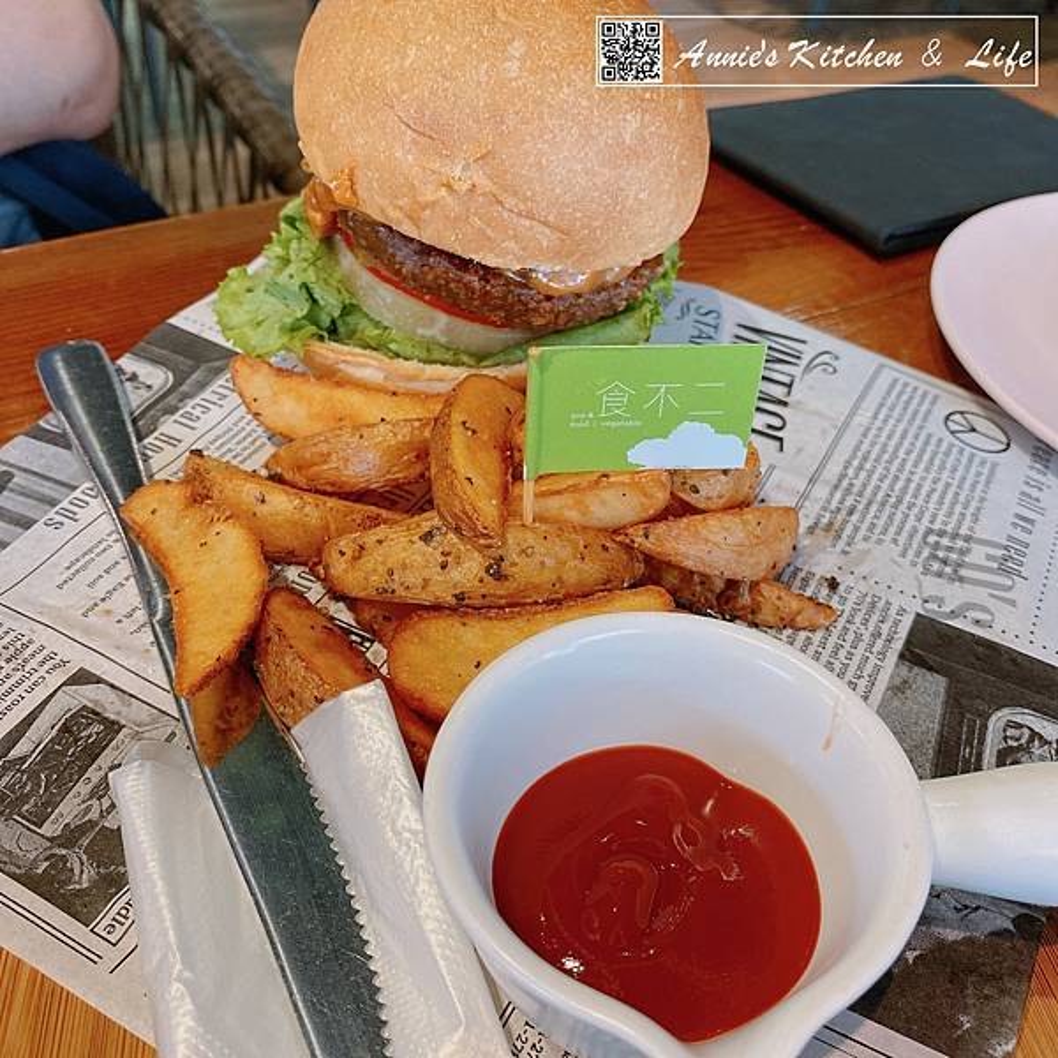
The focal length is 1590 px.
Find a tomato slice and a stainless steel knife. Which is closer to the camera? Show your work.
Tomato slice: pixel (422, 293), depth ~ 44.7 cm
Stainless steel knife: pixel (249, 771), depth ~ 34.9 cm
Comparison: 34.9 < 44.7
Answer: stainless steel knife
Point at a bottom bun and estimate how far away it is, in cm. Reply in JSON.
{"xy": [397, 369], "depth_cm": 45.5}
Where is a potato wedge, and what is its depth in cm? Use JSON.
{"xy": [475, 572], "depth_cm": 36.3}
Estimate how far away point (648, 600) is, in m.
0.357
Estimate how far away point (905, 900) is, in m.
0.294
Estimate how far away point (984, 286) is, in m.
0.524
